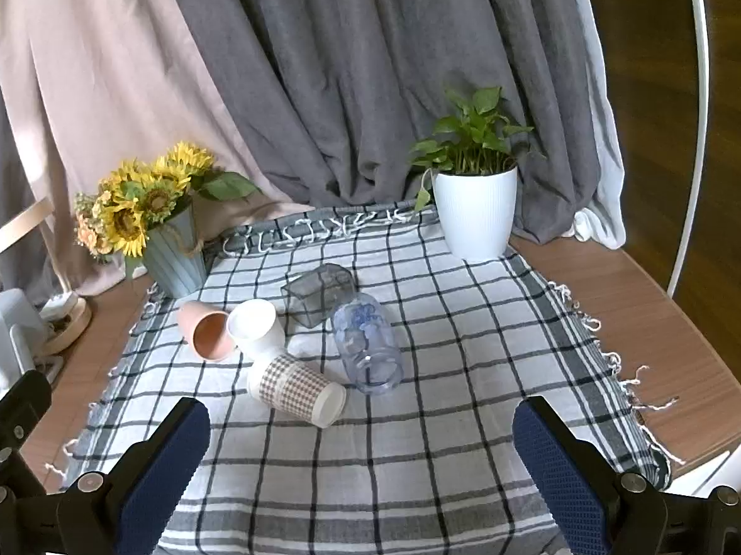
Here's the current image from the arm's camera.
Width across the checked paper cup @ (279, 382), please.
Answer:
Measured across, the checked paper cup @ (279, 382) comes to 5.2 centimetres.
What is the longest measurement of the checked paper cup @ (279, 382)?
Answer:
From one end to the other, the checked paper cup @ (279, 382) is roughly 10.6 centimetres.
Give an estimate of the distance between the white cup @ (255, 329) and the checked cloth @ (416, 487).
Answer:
The white cup @ (255, 329) and the checked cloth @ (416, 487) sit about 26.9 centimetres from each other.
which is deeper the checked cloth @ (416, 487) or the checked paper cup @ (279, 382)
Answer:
Of the checked cloth @ (416, 487) and the checked paper cup @ (279, 382), the more distant from the viewpoint is the checked paper cup.
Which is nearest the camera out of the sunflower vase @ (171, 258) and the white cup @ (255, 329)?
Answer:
Looking at the sunflower vase @ (171, 258) and the white cup @ (255, 329), what sits nearer the lens is the white cup.
